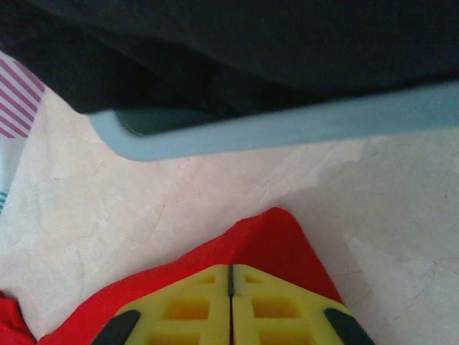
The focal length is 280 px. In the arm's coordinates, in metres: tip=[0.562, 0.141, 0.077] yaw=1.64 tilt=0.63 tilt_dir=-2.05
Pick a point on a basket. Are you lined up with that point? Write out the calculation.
Basket: pixel (287, 129)
Spot straight below the gripper: (281, 236)
Offset right in the image ~ 0.025 m
Offset up in the image ~ 0.048 m
Image right, in the arm's axes = (cos(yaw), sin(yaw)) = (cos(1.64), sin(1.64)) = (-0.069, 0.998)
Image up, in the arm's axes = (-sin(yaw), cos(yaw)) = (-0.998, -0.069)
Move = offset right * image right + offset up * image up = 0.025 * (-0.069, 0.998) + 0.048 * (-0.998, -0.069) = (-0.050, 0.022) m
Goal = tip + move = (0.562, 0.141) + (-0.050, 0.022) = (0.512, 0.163) m
Distance to move = sqrt((-0.050)**2 + 0.022**2) = 0.055 m
Lined up (within 0.02 m)? 0.055 >= 0.02, so no
